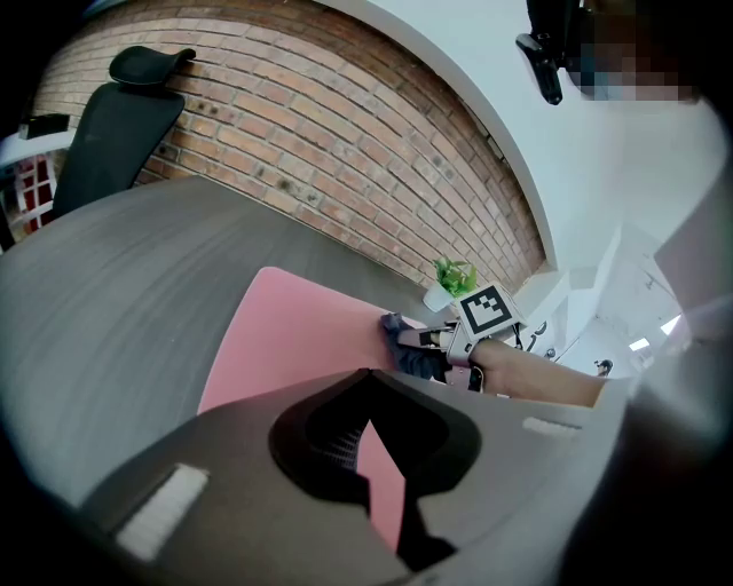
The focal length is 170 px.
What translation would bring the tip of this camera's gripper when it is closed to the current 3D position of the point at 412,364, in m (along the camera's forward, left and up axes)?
(0.152, -0.064, -0.071)

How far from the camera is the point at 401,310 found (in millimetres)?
470

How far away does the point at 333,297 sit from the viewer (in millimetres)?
332

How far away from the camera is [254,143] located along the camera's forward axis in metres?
0.369

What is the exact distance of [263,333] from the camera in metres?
0.184

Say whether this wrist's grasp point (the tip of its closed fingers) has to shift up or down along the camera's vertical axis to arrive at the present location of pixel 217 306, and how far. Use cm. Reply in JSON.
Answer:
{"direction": "up", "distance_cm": 3.2}

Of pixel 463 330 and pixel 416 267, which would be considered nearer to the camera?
pixel 463 330

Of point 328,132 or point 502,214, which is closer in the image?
point 328,132

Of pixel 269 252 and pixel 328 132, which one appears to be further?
pixel 328 132

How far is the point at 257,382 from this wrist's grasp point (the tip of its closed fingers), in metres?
0.126

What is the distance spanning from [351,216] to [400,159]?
10.12 inches

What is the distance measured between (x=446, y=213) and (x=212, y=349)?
2.530 ft

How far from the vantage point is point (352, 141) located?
432 mm

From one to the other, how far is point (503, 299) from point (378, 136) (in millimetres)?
567

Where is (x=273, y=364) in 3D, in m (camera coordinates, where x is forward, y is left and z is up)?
(0.164, 0.103, -0.083)

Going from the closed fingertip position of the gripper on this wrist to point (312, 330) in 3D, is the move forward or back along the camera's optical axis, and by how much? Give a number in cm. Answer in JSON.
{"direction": "forward", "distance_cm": 12.7}

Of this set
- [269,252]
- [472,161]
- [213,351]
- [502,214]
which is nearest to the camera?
[213,351]

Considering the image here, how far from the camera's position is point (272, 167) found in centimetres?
42.6

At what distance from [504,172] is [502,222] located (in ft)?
0.801

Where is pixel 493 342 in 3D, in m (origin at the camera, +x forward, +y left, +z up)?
(0.185, -0.158, -0.069)

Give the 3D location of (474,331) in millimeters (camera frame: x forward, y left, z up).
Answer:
(190, -131, -53)

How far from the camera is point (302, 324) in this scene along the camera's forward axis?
23.5cm

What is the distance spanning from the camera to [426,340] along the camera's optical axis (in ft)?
0.806

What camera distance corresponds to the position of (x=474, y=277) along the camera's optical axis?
567mm

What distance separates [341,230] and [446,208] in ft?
1.374

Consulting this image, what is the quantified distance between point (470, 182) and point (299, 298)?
0.740 m

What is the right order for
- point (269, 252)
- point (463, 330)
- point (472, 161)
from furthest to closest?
point (472, 161) → point (269, 252) → point (463, 330)
